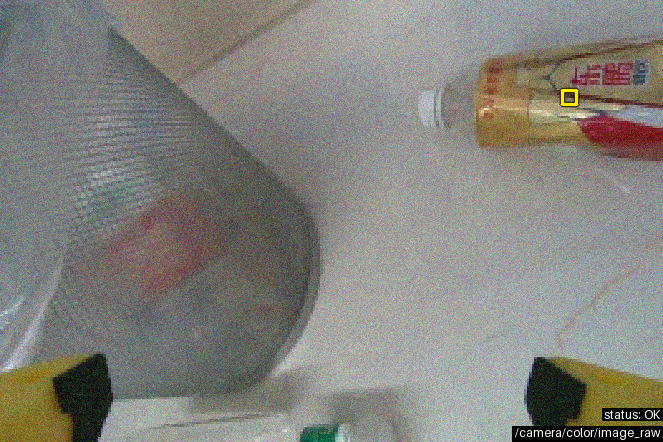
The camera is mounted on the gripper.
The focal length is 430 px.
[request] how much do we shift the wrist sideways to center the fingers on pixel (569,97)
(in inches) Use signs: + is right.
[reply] +5.9
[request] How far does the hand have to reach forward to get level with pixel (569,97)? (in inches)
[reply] 7.7
